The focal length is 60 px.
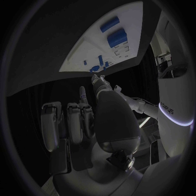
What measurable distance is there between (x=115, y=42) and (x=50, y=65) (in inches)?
10.30

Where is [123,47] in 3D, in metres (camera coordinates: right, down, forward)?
(0.111, -0.162, 0.170)

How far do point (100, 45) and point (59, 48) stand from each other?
0.464 feet

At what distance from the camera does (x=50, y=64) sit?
0.547 feet

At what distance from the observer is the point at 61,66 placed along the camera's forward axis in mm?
215

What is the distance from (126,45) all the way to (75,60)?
0.678ft

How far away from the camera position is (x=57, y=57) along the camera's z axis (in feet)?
0.515

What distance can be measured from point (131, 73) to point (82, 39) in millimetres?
1236

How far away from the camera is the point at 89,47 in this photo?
0.493 feet

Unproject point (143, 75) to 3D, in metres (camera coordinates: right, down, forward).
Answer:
(1.084, -0.408, 0.936)

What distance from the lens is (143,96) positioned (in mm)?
1043

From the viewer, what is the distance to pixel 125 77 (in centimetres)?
104.3

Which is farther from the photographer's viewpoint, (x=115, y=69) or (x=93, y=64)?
(x=115, y=69)

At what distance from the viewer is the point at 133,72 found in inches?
39.37

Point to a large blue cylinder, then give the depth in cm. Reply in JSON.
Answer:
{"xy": [117, 38], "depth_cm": 11.4}

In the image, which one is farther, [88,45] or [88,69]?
[88,69]

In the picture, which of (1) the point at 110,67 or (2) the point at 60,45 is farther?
(1) the point at 110,67

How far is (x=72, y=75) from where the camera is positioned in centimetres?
40.1
